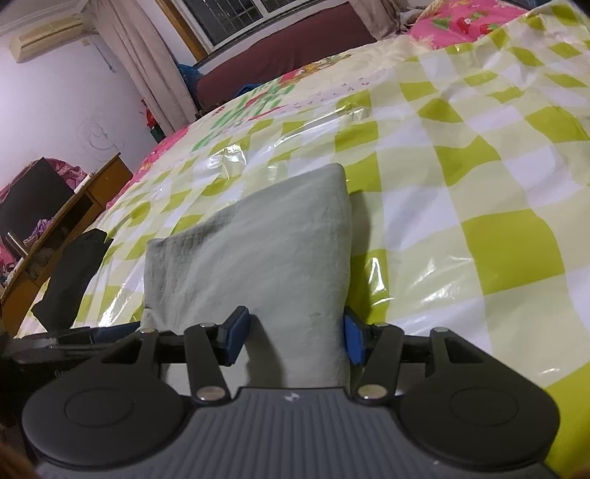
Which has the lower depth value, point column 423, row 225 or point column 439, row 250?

point column 439, row 250

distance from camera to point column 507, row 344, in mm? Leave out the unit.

88

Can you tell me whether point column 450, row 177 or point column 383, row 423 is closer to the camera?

point column 383, row 423

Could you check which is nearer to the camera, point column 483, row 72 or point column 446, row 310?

point column 446, row 310

